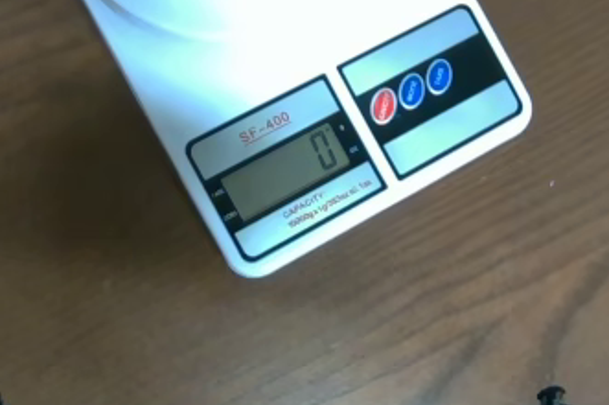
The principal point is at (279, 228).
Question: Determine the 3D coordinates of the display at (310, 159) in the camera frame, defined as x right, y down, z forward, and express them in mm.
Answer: (12, -28, 249)

